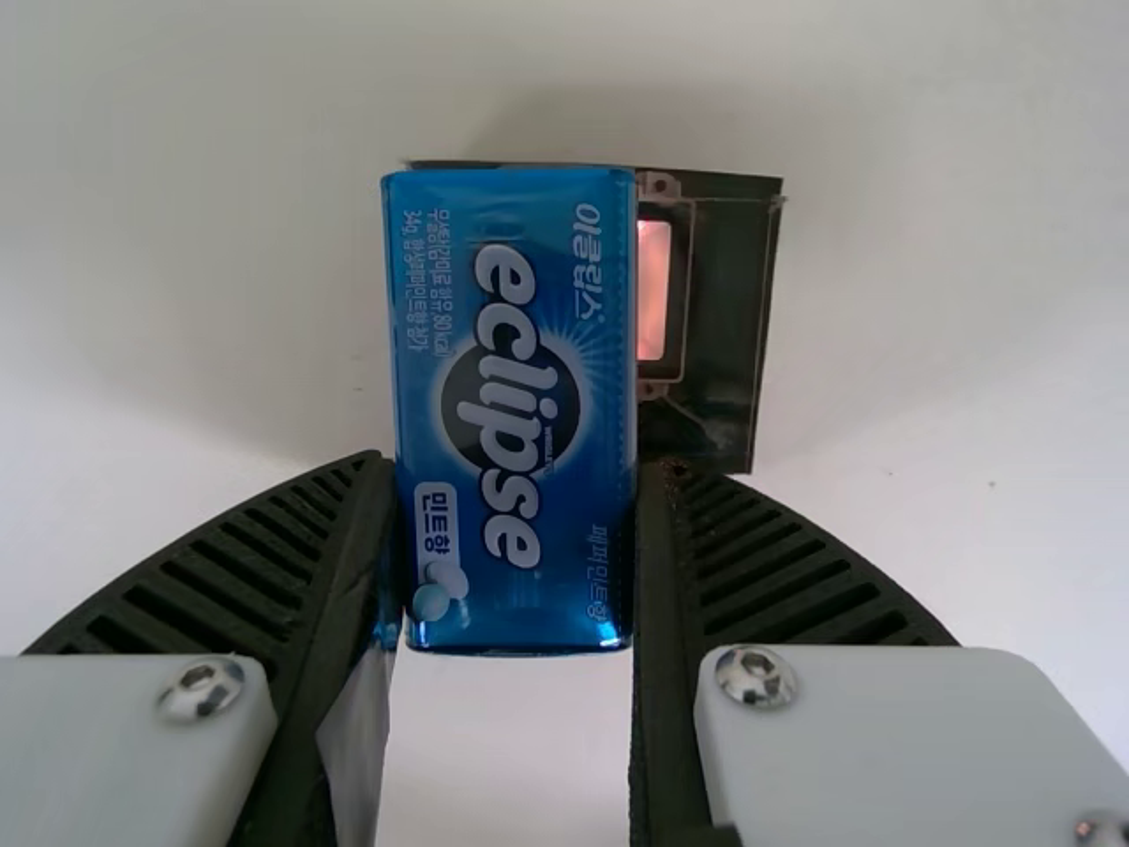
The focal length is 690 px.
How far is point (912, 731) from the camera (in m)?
0.061
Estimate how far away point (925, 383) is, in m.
0.140
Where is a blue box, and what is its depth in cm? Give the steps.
Location: (512, 260)
Opposite edges: (508, 168), (520, 653)
Size in pixels = sqrt((520 - 508)**2 + (653 - 168)**2) = 485 px
Real size ~ 7.6 cm
Depth = focal length * real size / size in pixels = 690 * 7.6 / 485 = 10.8 cm
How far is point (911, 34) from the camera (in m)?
0.122
